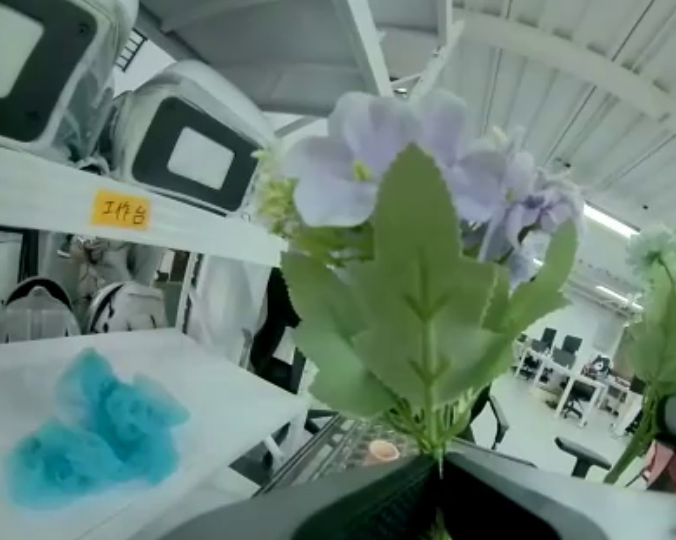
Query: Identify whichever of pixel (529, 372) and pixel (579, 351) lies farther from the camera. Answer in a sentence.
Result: Comparing pixel (529, 372) with pixel (579, 351), the object at greater depth is pixel (529, 372).
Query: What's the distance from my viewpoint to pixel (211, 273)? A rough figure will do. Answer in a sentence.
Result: Pixel (211, 273) appears at a camera distance of 1.1m.
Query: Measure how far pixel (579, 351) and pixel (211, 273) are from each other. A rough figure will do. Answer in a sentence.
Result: The actual distance between pixel (579, 351) and pixel (211, 273) is close to 4.5m.
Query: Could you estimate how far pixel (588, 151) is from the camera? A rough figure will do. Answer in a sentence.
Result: The range from the camera to pixel (588, 151) is 1.7m.
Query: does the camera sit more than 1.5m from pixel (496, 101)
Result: Yes
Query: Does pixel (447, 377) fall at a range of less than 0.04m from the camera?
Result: No
